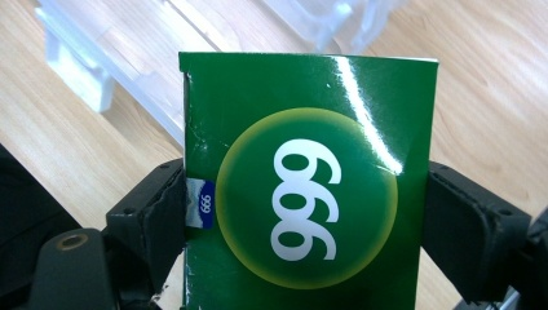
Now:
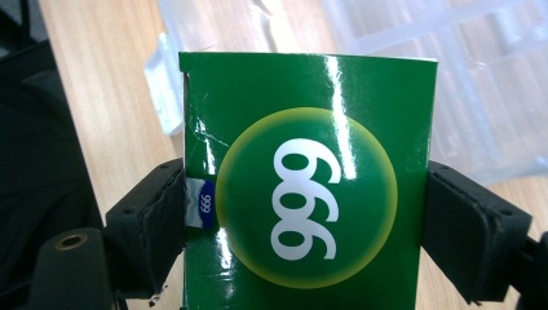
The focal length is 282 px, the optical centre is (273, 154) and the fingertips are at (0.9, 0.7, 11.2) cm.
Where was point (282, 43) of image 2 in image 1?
out of view
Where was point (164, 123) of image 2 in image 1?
[92, 104]
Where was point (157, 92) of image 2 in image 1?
[70, 78]
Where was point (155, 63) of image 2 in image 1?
[56, 53]
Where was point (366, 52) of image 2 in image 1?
out of view
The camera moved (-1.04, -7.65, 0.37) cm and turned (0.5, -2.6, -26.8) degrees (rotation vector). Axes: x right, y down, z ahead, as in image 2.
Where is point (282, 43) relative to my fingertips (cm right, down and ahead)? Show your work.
In image 1: out of view, so can't triangulate
Depth ≈ 30.8 cm
Right of the camera = (x − centre x) × depth ÷ focal length = (282 − 273) × 30.8 ÷ 282 = 1.0 cm
Down from the camera = (y − centre y) × depth ÷ focal length = (43 − 154) × 30.8 ÷ 282 = -12.1 cm
Offset = (right, down, depth) − fingertips = (1.0, -12.1, 30.8) − (0.9, 0.7, 11.2) = (0.1, -12.8, 19.6) cm
Would closing now pinch that exact spot? no
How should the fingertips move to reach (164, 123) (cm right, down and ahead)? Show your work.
In image 1: (92, 104)
Lens distortion: small
Corrected for the turn = (92, 104) rotated by (-0.5, 2.6, 26.8) degrees = (149, 36)
Shift in y = 36 − 123 = -87 px
Pixels from centre = 36 − 154 = -118 px
Depth = (focal length × move down − pixels from centre × move ahead) ÷ shift = (282 × (-7.65) − (-118) × 0.37) ÷ (-87) = (-2157.3 − (-43.66)) ÷ (-87) = -2113.64 ÷ (-87) = 24.3 cm
Right of the camera = (x − centre x) × depth ÷ focal length = (164 − 273) × 24.3 ÷ 282 = -9.4 cm
Down from the camera = (y − centre y) × depth ÷ focal length = (123 − 154) × 24.3 ÷ 282 = -2.7 cm
Offset = (right, down, depth) − fingertips = (-9.4, -2.7, 24.3) − (0.9, 0.7, 11.2) = (-10.3, -3.4, 13.1) cm
Would closing now pinch that exact spot? no
